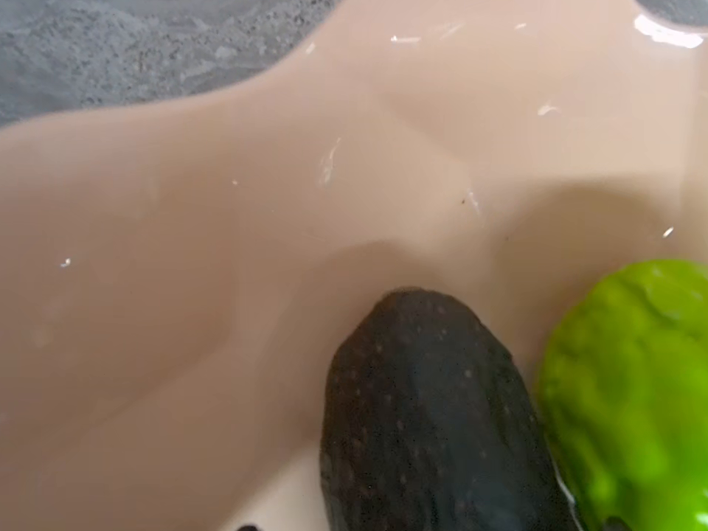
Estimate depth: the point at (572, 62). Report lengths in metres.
Approx. 0.101 metres

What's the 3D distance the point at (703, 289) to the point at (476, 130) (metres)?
Approx. 0.064 metres

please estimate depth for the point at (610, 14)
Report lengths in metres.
Approx. 0.097 metres

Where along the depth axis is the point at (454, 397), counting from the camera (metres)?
Approx. 0.093 metres

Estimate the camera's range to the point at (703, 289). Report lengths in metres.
Approx. 0.105 metres

